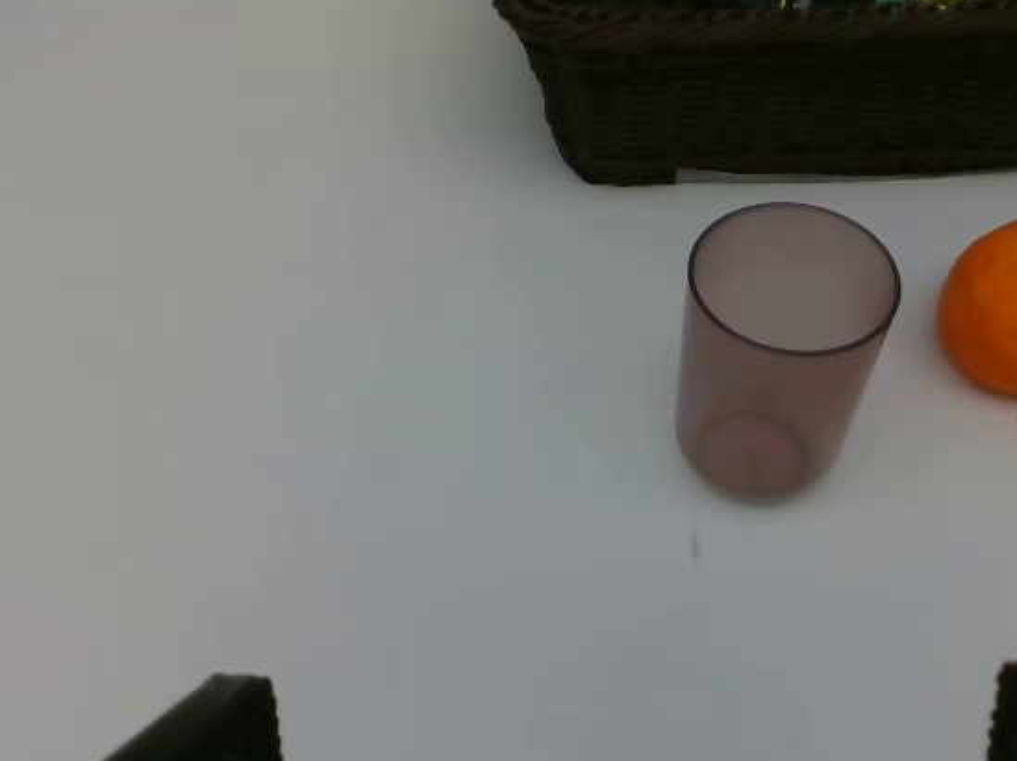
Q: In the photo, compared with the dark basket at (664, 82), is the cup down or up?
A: down
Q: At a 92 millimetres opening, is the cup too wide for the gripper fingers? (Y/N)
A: N
